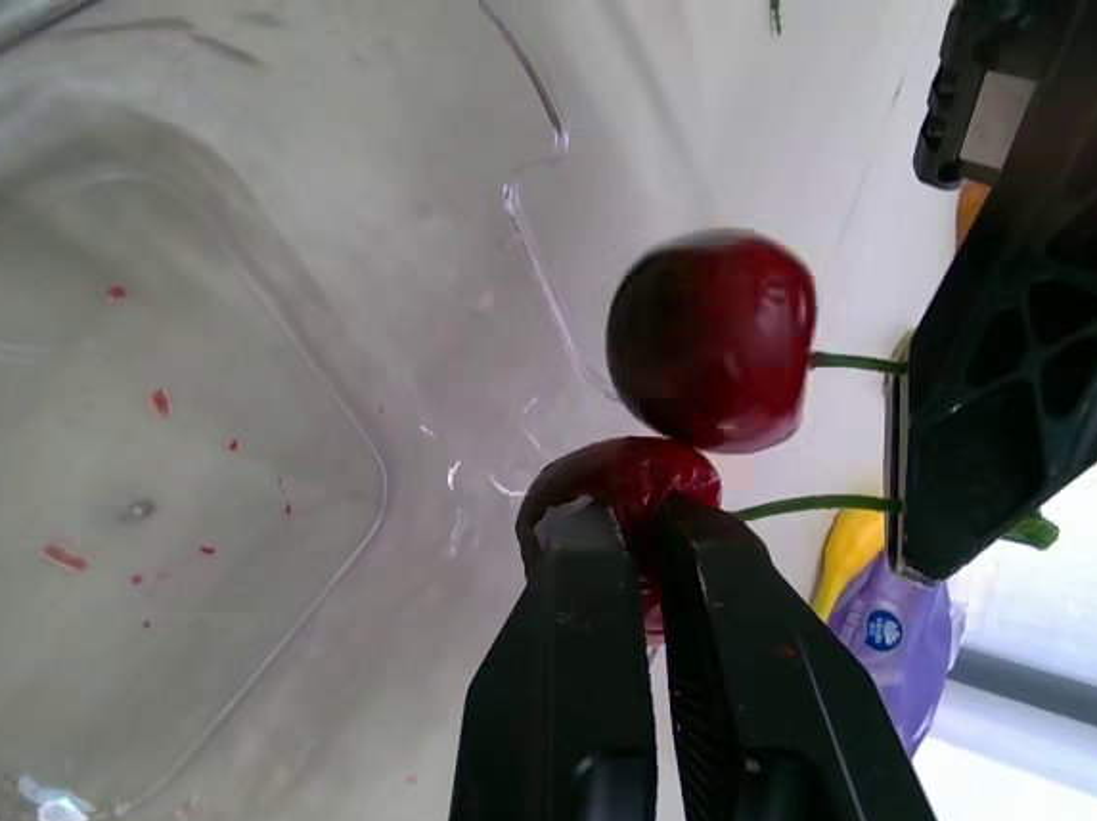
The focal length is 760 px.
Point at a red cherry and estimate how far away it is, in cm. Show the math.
Pixel: (713, 316)
Opposite edges: (693, 445), (725, 231)
Size in the image = sqrt((725 - 693)^2 + (445 - 231)^2) = 216 px
Actual size ≈ 2.9 cm
Distance = focal length * actual size / size in the image = 760 * 2.9 / 216 = 10.2 cm
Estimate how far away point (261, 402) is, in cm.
15.8
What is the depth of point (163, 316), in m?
0.141
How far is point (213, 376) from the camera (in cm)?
15.0
